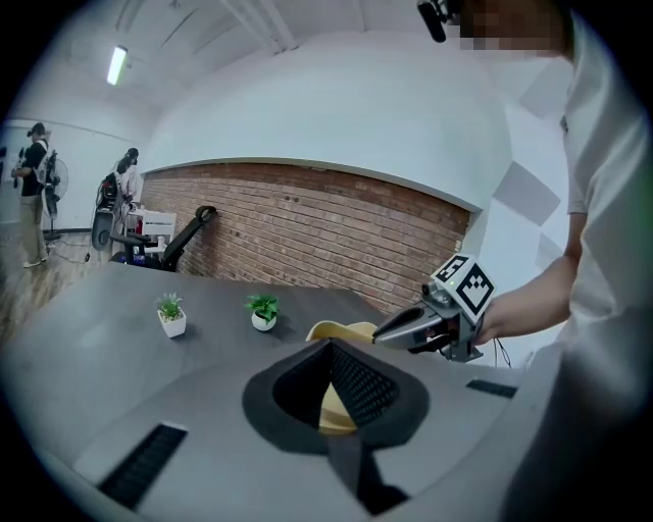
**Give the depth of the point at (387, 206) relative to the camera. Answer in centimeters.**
83.7 centimeters

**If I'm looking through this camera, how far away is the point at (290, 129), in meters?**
0.811 meters

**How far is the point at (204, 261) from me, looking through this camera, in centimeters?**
133.5 centimeters

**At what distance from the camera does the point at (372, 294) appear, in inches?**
35.8 inches

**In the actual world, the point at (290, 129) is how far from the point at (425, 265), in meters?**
1.209 meters

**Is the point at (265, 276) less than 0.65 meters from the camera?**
no

